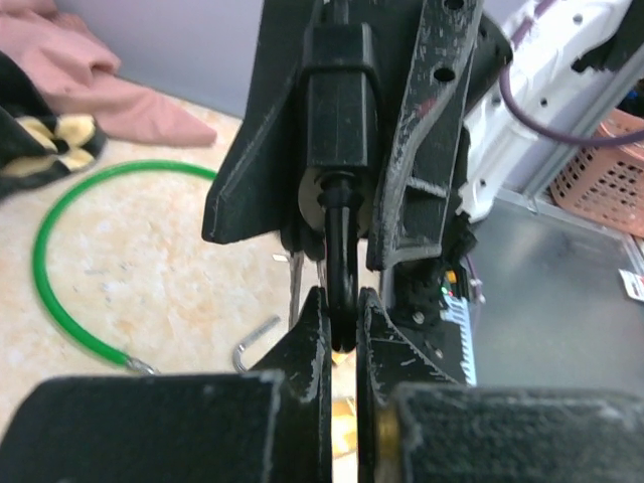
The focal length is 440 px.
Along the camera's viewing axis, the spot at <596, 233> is 83.7 centimeters out.
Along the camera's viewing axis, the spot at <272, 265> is 56.9 centimeters out.
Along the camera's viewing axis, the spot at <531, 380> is 55.5 centimeters out.
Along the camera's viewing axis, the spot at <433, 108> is 13.3 centimeters out.
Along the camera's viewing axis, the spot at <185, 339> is 47.2 centimeters out.
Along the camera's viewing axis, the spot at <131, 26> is 74.8 centimeters out.
